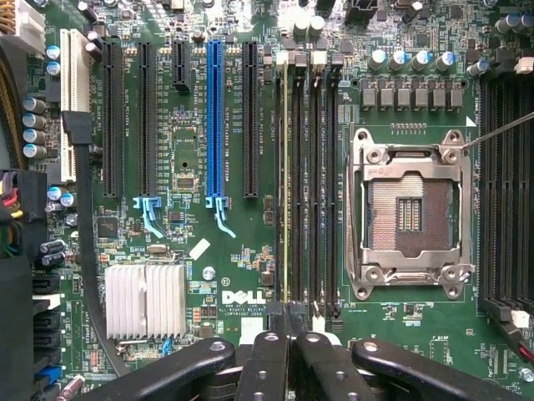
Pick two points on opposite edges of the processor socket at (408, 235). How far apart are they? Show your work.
Actual size ≈ 8.3 cm
Edge pixels: (408, 146), (409, 285)
Size in pixels = sqrt((409 - 408)^2 + (285 - 146)^2) = 139 px
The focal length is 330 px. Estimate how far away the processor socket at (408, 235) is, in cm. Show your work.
Distance from the camera = focal length * actual size / size in pixels = 330 * 8.3 / 139 = 19.7 cm
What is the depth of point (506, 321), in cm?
18.3
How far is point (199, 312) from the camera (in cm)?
19.9
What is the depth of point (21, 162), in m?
0.192
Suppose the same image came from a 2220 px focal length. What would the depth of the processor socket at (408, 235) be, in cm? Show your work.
Distance from the camera = focal length * actual size / size in pixels = 2220 * 8.3 / 139 = 132.6 cm
